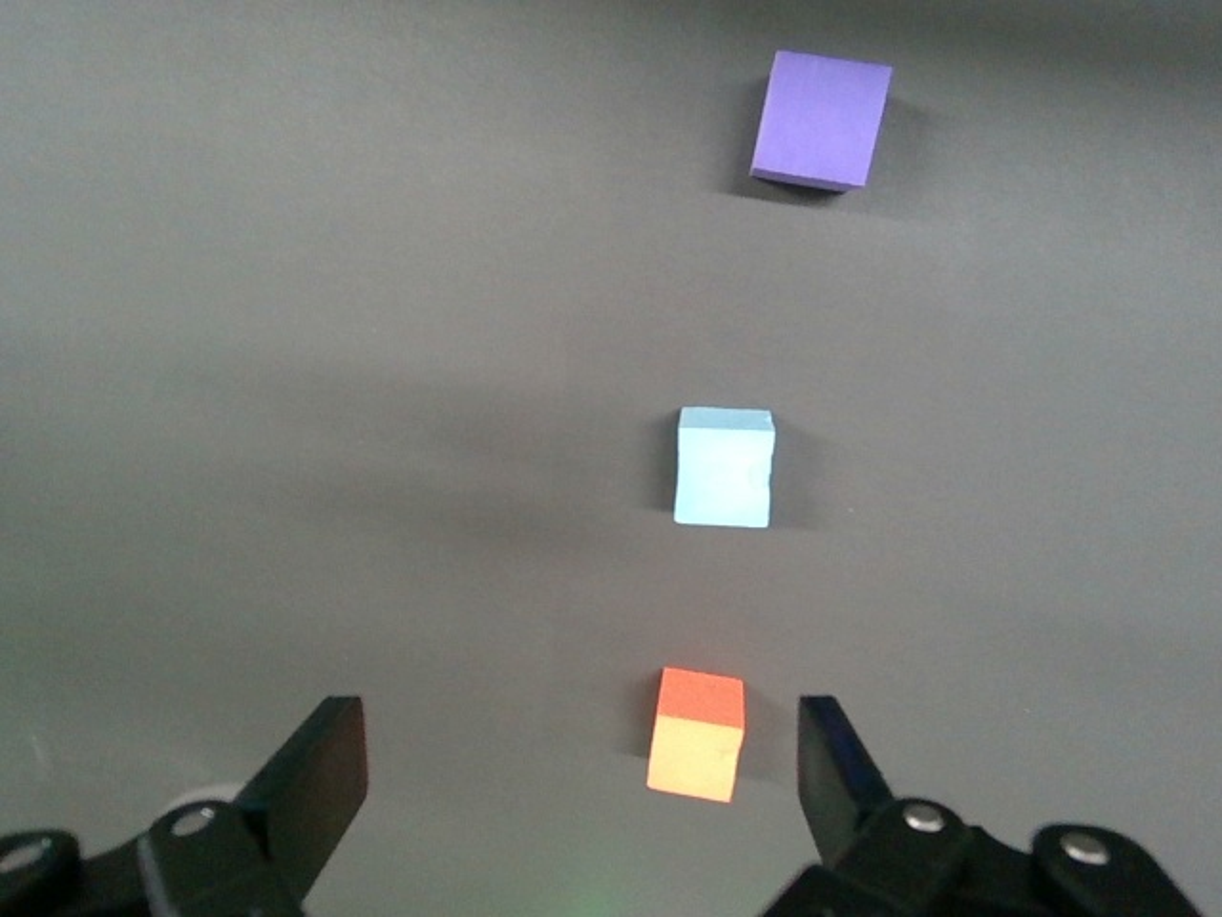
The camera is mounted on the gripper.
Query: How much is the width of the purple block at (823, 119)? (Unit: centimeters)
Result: 6.3 centimeters
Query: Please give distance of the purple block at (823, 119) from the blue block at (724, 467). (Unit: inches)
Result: 7.9 inches
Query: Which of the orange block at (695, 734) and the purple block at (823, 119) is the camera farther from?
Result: the orange block
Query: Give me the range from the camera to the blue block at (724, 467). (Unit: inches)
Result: 17.7 inches
